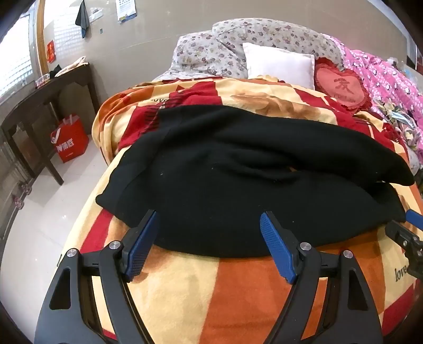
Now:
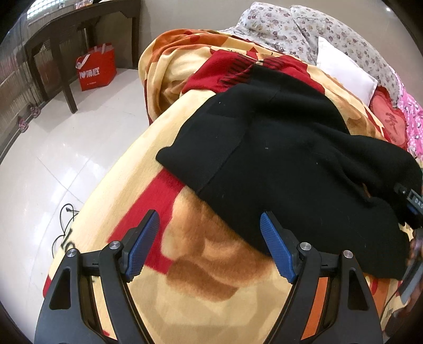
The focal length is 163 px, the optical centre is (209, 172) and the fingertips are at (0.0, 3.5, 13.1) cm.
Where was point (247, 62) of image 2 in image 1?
[154, 110]
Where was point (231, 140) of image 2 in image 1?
[128, 179]
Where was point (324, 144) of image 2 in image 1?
[222, 149]
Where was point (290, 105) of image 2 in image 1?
[186, 131]
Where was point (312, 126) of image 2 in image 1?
[214, 138]
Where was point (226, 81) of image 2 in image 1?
[143, 132]
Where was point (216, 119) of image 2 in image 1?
[122, 168]
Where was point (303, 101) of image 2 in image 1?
[199, 122]
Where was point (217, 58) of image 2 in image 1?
[134, 116]
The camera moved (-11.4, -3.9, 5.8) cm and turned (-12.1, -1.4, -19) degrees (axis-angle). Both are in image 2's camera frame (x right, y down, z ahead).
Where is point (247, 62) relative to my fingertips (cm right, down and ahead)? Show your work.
Same point in image 1: (154, 110)
Lens distortion: too large to triangulate
Estimated depth ≈ 22.3 cm
Right of the camera ≈ 6.5 cm
Down from the camera ≈ -18.5 cm
Offset = (right, down, depth) - fingertips = (6.5, -18.5, 22.3) - (0.0, 3.5, 13.1) = (6.5, -22.0, 9.2) cm
Would closing now pinch that exact spot? no
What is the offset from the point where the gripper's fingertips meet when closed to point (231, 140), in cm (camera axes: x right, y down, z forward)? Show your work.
Same point in image 1: (128, 179)
Lens distortion: too large to triangulate
Estimated depth ≈ 13.8 cm
Right of the camera ≈ 2.0 cm
Down from the camera ≈ -2.8 cm
Offset = (right, down, depth) - fingertips = (2.0, -2.8, 13.8) - (0.0, 3.5, 13.1) = (2.0, -6.3, 0.7) cm
Would closing now pinch that exact spot? no
